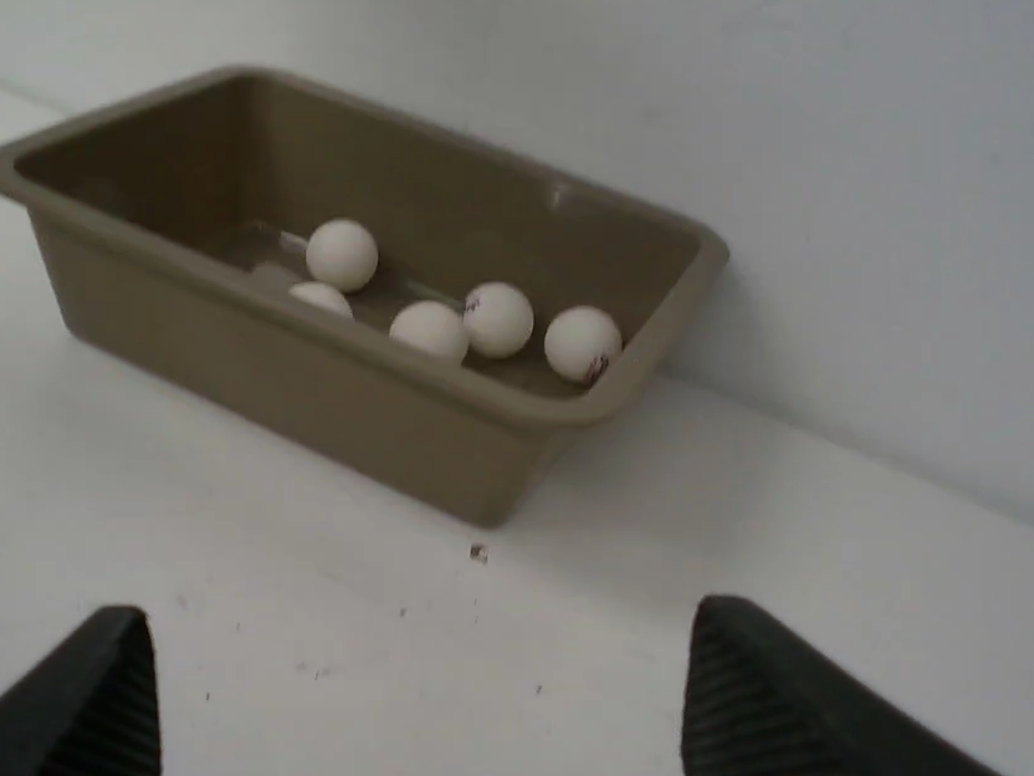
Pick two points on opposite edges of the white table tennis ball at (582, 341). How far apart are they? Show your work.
Actual span ≈ 3.9 cm
Edges: (554, 369), (608, 316)
Apparent span = √((608 - 554)² + (369 - 316)²) = 76 px
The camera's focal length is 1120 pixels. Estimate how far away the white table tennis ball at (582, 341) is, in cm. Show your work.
Distance = focal length × actual span / apparent span = 1120 × 3.9 / 76 = 57.5 cm
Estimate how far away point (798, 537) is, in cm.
52.8
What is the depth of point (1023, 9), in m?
0.48
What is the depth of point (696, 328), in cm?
62.1
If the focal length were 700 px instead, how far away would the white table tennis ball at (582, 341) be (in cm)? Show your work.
Distance = focal length × actual span / apparent span = 700 × 3.9 / 76 = 35.9 cm
